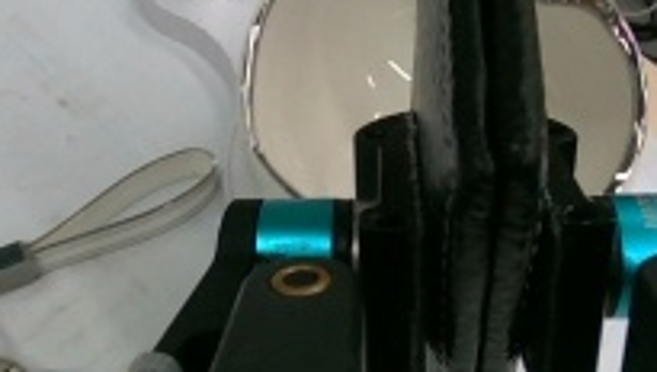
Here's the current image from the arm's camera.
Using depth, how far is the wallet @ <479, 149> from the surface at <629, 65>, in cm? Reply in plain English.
Close to 16.2 cm.
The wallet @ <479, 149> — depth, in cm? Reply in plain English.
6.9 cm.
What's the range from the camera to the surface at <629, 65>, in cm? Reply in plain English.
Maybe 20.6 cm.
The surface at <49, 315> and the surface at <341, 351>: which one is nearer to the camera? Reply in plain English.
Looks like the surface at <341, 351>.
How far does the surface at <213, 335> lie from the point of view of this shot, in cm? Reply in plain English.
Approximately 8.0 cm.
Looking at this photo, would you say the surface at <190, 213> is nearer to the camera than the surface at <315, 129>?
no
